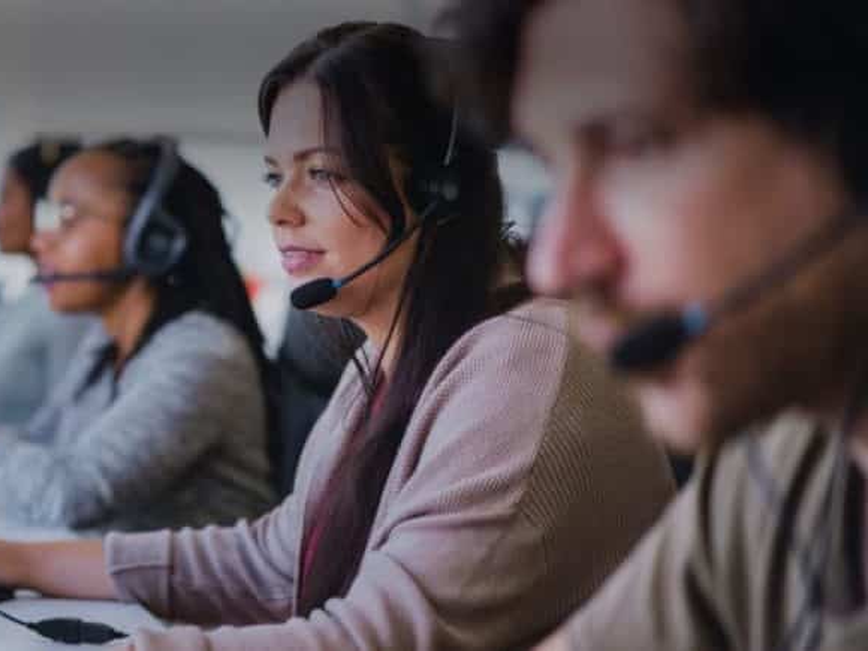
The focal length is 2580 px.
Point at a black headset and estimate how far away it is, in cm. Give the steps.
Pixel: (156, 220)
Edges: (148, 276), (168, 138)
Size in pixels = √((168 - 148)² + (276 - 138)²) = 139 px
Physical size ≈ 17.1 cm
Depth = focal length × physical size / size in pixels = 2580 × 17.1 / 139 = 317.4 cm
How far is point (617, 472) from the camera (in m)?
2.164
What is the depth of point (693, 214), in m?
1.577
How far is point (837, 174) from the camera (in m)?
1.563
